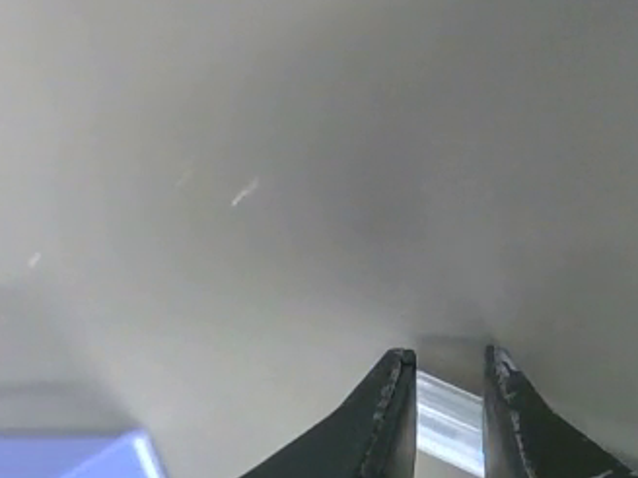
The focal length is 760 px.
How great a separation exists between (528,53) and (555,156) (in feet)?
0.057

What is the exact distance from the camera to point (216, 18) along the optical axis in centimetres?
15.6

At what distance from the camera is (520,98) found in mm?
124

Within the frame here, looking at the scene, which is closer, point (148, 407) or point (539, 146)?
point (539, 146)

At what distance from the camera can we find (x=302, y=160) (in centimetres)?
15.6

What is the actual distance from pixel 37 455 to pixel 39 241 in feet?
0.215

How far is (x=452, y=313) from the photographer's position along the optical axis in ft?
0.483

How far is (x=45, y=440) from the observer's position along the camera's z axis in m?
0.251

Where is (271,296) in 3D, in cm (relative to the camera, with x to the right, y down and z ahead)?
(-1.0, 1.3, 17.5)

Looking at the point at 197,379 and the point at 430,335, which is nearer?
the point at 430,335

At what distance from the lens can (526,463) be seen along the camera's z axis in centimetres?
8.5

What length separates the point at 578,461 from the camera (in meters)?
0.085

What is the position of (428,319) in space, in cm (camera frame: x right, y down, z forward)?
(2.2, 1.6, 15.1)

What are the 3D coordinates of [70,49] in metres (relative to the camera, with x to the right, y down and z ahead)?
(-0.055, -0.043, 0.184)

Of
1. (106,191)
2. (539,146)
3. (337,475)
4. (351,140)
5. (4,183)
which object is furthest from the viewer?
(4,183)

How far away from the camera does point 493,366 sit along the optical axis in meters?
0.128

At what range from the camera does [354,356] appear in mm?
167

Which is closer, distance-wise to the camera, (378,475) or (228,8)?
(378,475)

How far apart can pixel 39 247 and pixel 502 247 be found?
138mm

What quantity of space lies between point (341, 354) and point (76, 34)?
9.3 cm

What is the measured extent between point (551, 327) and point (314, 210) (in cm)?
5.4

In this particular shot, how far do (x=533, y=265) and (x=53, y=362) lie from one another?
0.162 meters

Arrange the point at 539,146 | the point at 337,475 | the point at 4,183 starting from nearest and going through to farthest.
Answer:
the point at 337,475
the point at 539,146
the point at 4,183
